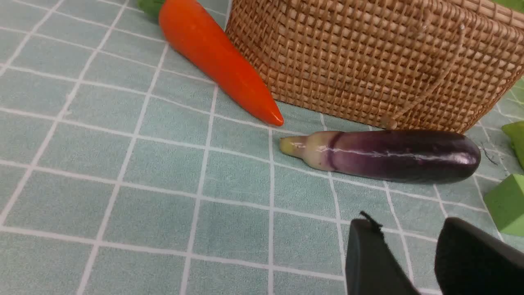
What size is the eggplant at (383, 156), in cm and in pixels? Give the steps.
Real size ~ 15.2 cm
Edge pixels: (294, 156), (480, 156)
Apparent size = 480 - 294 = 186 px
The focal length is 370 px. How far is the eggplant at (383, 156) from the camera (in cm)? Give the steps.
Depth = focal length * real size / apparent size = 370 * 15.2 / 186 = 30.2 cm
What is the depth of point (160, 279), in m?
0.199
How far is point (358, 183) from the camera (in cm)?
30.5
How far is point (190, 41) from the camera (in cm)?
31.8
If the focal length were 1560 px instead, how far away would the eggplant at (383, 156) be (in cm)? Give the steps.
Depth = focal length * real size / apparent size = 1560 * 15.2 / 186 = 127.5 cm
